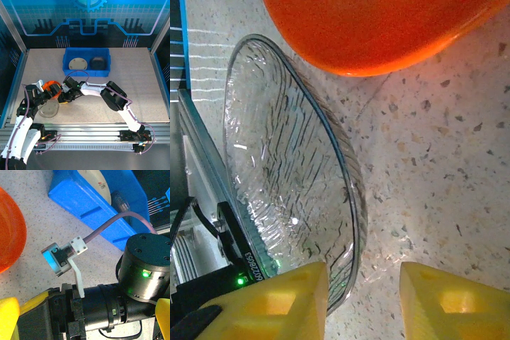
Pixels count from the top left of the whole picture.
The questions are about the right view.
Distance, the countertop at <472, 185> to the orange plate at <373, 36>?
Answer:
approximately 5.2 cm
How far back from the lens is the countertop at <472, 185>?
Answer:
approximately 7.9 cm
When you look at this photo, can you tell me which of the two, the spot at pixel <321, 140> or the spot at pixel <451, 170>, is positioned farther away from the camera that took it?
Answer:
the spot at pixel <321, 140>
The orange plate at <373, 36> is how far from the camera?
Answer:
approximately 8.0 cm
Need the closer of the spot at pixel <210, 143> and the spot at pixel <488, 38> to the camera.
Answer:
the spot at pixel <488, 38>
